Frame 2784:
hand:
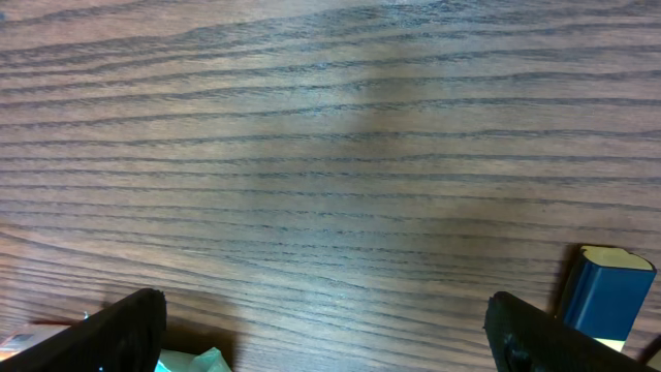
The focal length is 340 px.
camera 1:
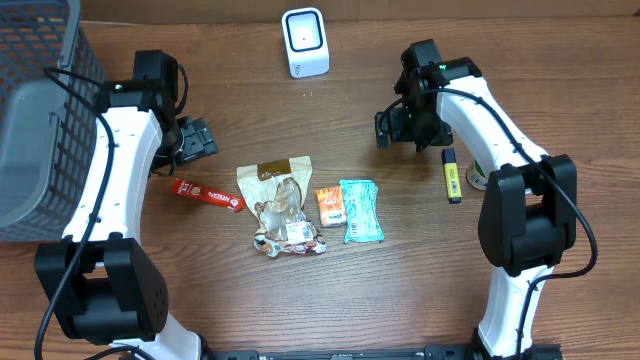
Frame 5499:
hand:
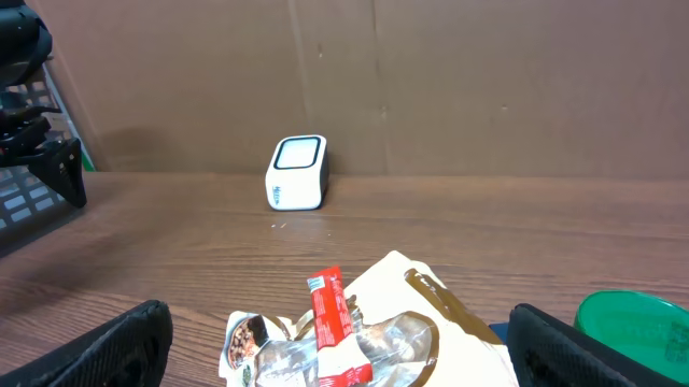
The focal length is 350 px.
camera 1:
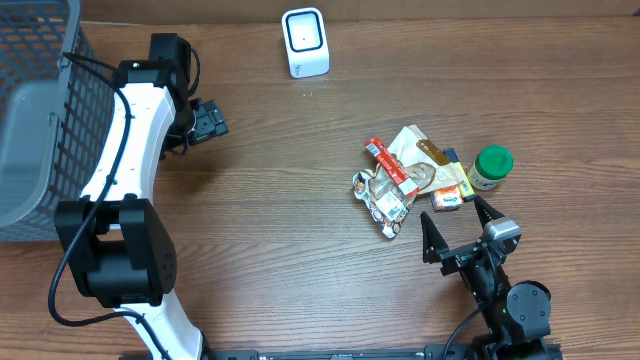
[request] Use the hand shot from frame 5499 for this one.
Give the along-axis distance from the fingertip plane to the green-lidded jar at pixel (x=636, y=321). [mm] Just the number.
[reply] 80
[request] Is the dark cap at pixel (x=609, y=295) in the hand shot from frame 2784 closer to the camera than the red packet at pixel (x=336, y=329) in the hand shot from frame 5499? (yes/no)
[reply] yes
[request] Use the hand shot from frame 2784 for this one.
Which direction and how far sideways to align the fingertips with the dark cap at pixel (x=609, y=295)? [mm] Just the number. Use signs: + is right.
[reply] 107
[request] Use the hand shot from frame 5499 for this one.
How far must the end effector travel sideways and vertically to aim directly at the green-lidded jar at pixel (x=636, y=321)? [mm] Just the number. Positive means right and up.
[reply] 171, -81
